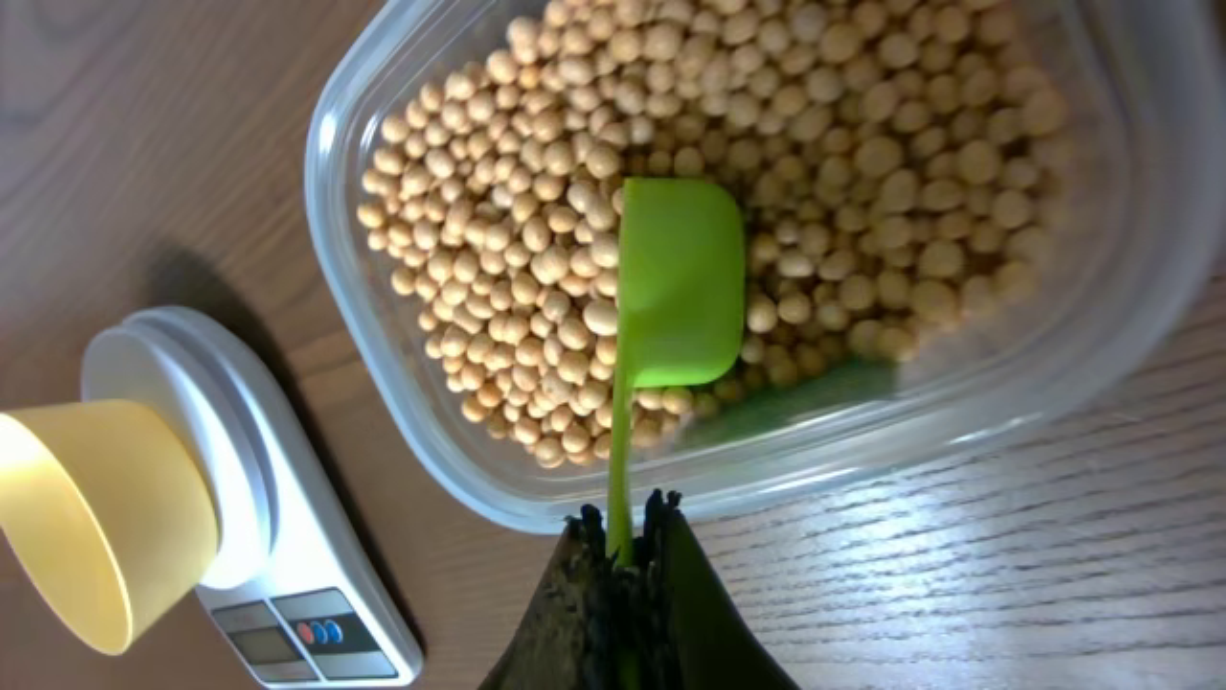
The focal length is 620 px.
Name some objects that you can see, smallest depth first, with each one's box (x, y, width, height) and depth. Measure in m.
1. clear plastic container: [305, 0, 921, 533]; 0.079 m
2. yellow cup: [0, 401, 218, 255]; 0.243 m
3. white digital kitchen scale: [82, 307, 341, 381]; 0.309 m

